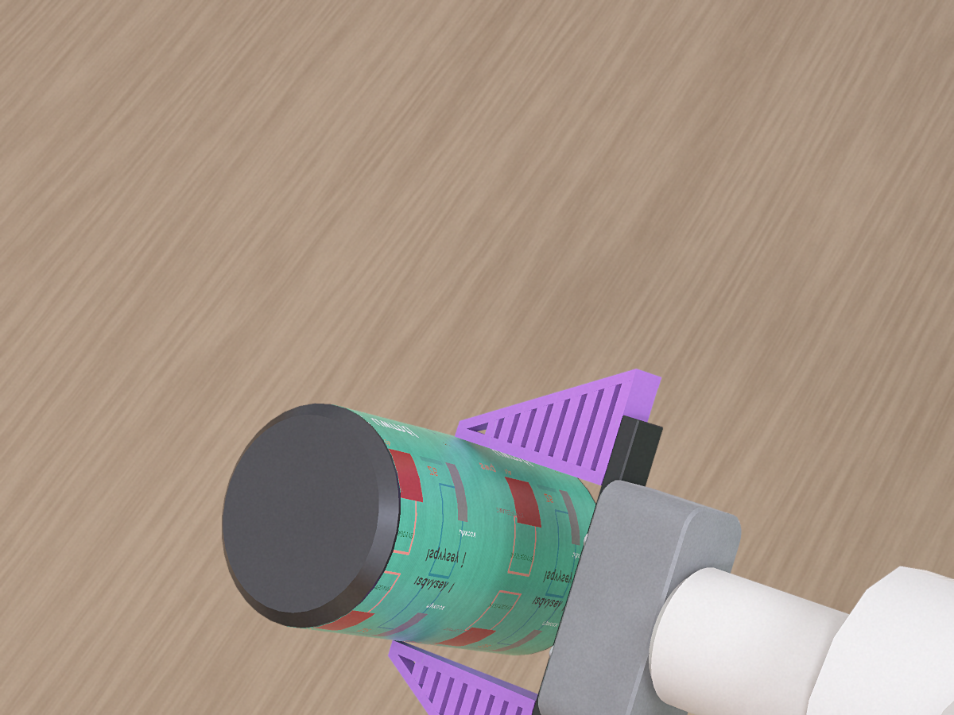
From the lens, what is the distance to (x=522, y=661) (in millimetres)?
1980

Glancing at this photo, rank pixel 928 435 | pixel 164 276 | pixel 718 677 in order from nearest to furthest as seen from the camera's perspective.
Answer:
pixel 718 677 → pixel 928 435 → pixel 164 276

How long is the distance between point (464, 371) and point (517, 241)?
173 millimetres

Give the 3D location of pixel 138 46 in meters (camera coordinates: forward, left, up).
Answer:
(2.480, 0.369, 0.340)

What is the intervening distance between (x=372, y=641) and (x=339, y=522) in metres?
1.36

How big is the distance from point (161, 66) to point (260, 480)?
1844 millimetres

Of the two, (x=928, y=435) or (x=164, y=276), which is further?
(x=164, y=276)

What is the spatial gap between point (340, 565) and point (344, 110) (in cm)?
179.3

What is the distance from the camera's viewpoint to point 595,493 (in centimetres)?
208.9

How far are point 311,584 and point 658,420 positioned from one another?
4.929ft

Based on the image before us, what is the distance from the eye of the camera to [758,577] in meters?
2.03

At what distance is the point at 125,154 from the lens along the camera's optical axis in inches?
93.64

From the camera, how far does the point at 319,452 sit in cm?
66.0

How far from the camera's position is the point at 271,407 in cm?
216.3

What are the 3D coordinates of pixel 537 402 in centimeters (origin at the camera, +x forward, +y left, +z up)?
(68.8, -1.8, -1.4)

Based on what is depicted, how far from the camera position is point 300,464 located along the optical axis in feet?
2.18

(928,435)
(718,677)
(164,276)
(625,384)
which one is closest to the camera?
(718,677)

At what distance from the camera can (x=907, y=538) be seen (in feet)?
6.72

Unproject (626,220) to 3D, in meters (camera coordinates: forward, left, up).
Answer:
(2.299, -0.151, 0.139)

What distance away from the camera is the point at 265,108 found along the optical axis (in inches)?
95.07

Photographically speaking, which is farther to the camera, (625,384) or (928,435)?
(928,435)

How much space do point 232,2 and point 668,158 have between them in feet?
1.75
